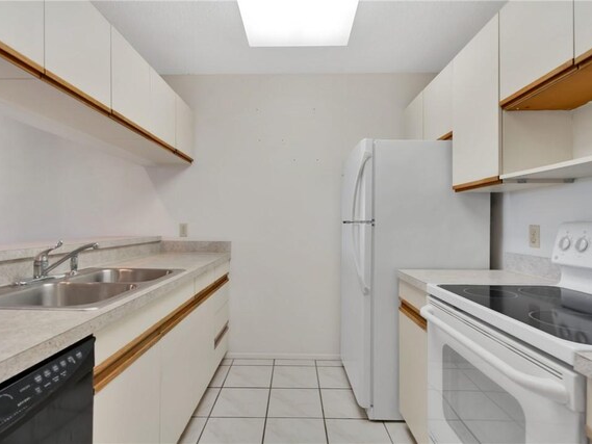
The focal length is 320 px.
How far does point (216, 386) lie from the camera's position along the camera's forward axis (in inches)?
87.7

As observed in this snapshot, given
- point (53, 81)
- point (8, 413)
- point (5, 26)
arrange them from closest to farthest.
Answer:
point (8, 413) < point (5, 26) < point (53, 81)

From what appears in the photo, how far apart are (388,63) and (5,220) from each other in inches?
119

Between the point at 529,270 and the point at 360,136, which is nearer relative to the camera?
the point at 529,270

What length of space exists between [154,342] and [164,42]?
1973mm

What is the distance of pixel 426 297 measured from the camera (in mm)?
1489

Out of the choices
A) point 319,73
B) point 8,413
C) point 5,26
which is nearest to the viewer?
point 8,413

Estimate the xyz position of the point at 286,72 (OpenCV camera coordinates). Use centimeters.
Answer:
(-8, -123, 265)

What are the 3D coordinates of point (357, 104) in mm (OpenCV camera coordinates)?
(508, -975, 2694)

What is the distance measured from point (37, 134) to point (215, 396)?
236cm

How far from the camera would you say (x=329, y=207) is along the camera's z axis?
2.68 metres

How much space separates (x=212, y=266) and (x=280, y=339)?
3.24ft

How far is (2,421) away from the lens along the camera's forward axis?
1.87 feet

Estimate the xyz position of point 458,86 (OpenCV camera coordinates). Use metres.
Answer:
(0.87, -0.73, 1.76)

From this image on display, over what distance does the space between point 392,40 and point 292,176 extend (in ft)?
3.91

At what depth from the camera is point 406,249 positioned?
1838mm

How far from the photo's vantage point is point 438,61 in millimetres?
2509

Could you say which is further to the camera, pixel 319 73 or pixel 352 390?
pixel 319 73

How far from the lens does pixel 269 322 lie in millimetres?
2690

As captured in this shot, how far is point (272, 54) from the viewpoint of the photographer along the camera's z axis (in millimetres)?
2359

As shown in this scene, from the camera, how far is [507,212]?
187 centimetres

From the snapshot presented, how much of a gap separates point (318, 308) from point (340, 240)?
1.93 ft

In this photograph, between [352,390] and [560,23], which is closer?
[560,23]
